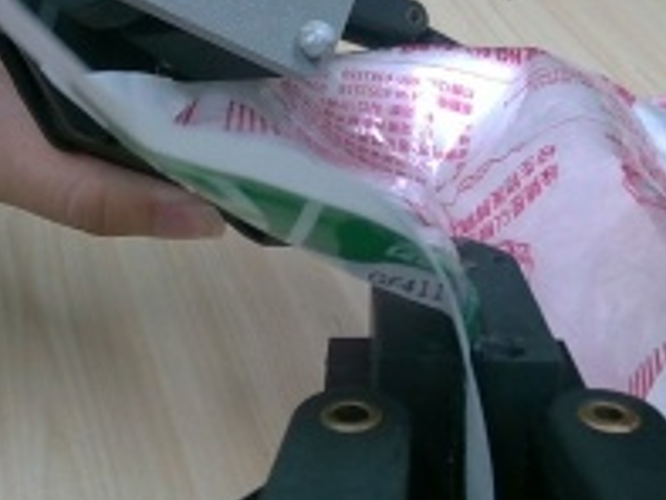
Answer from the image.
Let me know the depth of the surface at (545, 214). (Unit: cm) Answer in JSON.
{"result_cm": 13.2}

How far off is the surface at (174, 11) from whoever took this picture? (Unit: cm) Answer in JSON.
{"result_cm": 11.2}

Let me check the distance from the surface at (174, 11) to the surface at (38, 322). (Unit: cm) Answer in JSON.
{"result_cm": 20.7}

